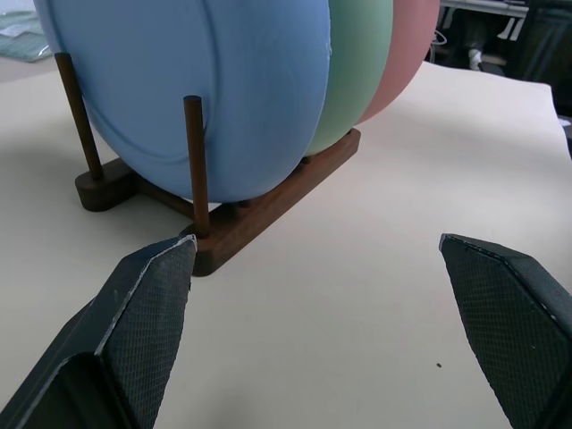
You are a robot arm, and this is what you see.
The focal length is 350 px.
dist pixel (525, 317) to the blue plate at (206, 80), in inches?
5.4 in.

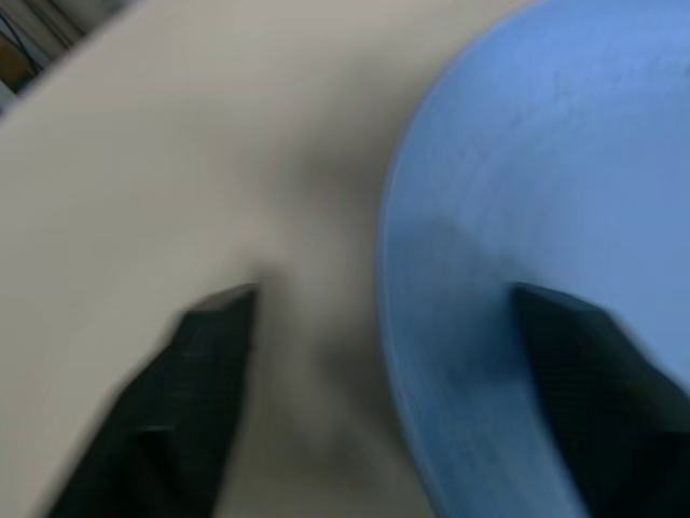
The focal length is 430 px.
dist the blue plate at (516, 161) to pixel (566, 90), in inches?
1.2 in.

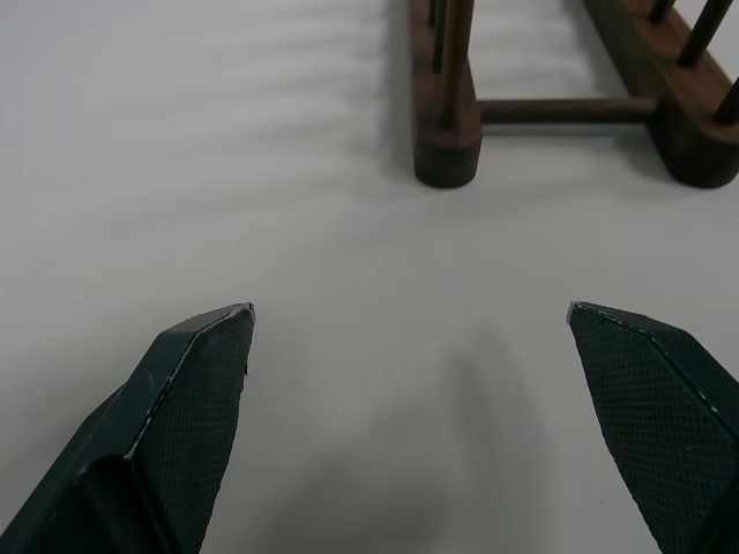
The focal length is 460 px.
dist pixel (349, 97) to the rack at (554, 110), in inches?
3.3 in.

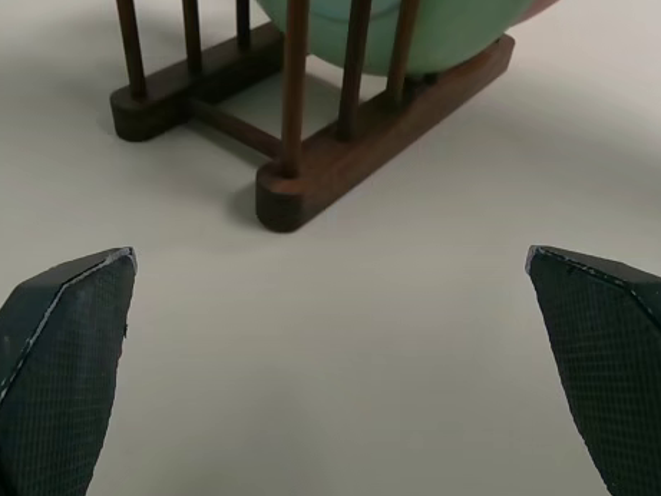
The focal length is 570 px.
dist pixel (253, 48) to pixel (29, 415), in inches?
11.1 in.

